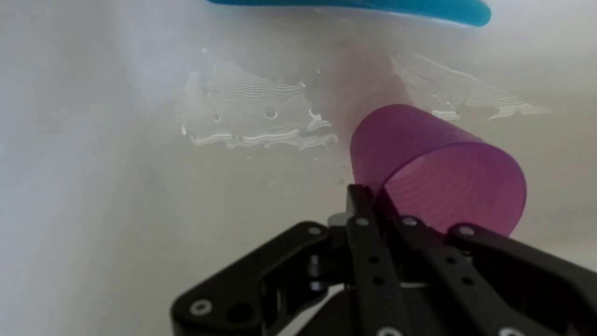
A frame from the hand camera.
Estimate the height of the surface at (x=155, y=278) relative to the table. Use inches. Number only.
1.7
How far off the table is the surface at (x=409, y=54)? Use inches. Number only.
0.0
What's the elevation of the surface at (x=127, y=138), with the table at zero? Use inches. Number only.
0.9
